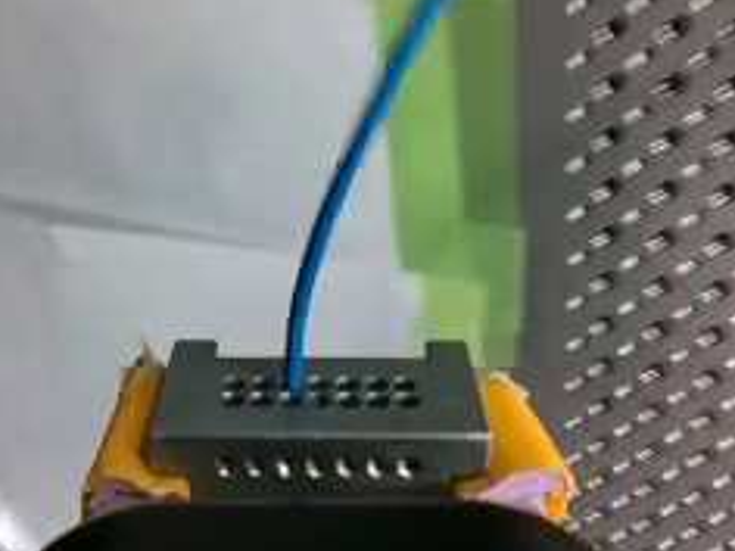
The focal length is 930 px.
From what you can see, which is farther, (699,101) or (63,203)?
(63,203)

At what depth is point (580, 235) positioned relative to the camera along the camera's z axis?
0.369 meters

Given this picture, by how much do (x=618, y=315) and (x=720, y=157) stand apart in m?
0.075

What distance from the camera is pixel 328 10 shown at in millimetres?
355

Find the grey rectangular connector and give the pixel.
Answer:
[319,409]

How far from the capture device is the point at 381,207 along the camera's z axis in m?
0.389

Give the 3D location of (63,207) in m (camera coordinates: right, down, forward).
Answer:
(-0.148, -0.033, 0.447)

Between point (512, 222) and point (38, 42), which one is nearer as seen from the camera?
point (512, 222)

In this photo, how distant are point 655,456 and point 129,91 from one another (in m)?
0.275

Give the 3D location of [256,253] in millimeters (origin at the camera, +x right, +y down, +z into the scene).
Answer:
(-50, -10, 421)

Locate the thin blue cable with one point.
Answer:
[334, 210]

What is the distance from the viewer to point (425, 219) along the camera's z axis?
38.5 centimetres

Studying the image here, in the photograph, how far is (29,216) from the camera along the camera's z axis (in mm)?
457

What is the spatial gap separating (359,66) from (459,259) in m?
0.089

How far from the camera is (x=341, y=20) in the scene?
0.355 m

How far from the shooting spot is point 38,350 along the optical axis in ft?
1.654

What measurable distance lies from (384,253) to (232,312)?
3.51 inches

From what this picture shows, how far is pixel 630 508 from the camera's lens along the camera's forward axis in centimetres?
42.5

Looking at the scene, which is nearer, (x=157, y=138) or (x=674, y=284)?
(x=674, y=284)
